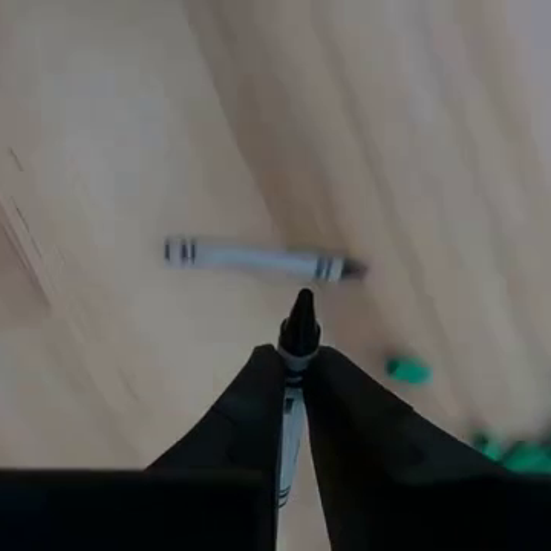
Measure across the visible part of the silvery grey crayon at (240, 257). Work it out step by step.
True size: about 9.2 cm
Edge pixels: (164, 250), (365, 270)
Size in pixels = sqrt((365 - 164)^2 + (270 - 250)^2) = 202 px
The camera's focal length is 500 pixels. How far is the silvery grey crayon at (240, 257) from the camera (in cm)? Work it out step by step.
Distance from the camera = focal length * true size / size in pixels = 500 * 9.2 / 202 = 22.8 cm
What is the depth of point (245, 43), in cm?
20.2
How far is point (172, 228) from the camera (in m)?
0.222
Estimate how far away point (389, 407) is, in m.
0.073
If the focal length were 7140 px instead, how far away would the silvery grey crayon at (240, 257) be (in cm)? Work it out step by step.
Distance from the camera = focal length * true size / size in pixels = 7140 * 9.2 / 202 = 325.2 cm
